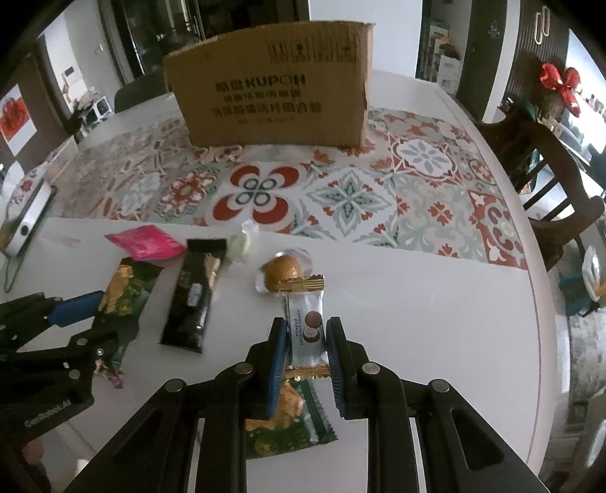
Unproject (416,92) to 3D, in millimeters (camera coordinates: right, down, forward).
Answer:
(241, -369, 369)

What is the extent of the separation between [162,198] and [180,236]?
7.9cm

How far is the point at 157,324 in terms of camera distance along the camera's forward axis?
0.518 feet

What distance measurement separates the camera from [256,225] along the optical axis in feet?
0.635

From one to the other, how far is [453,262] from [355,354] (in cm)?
13.9

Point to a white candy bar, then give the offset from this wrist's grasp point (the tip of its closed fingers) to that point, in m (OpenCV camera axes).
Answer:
(306, 322), offset (-0.001, -0.006, -0.017)

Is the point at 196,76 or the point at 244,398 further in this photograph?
the point at 196,76

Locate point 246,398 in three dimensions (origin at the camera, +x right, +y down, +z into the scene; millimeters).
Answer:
(-19, 44, 63)

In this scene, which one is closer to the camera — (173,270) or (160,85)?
(173,270)

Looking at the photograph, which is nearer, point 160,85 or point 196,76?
point 196,76

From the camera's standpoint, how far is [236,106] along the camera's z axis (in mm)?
216

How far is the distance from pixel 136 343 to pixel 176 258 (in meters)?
0.085

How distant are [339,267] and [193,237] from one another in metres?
0.134

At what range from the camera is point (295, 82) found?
0.183 meters

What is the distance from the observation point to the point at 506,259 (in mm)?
164

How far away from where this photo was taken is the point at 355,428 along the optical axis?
0.381 feet

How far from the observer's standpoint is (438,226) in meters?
0.187

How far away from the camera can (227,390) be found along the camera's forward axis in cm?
6.1
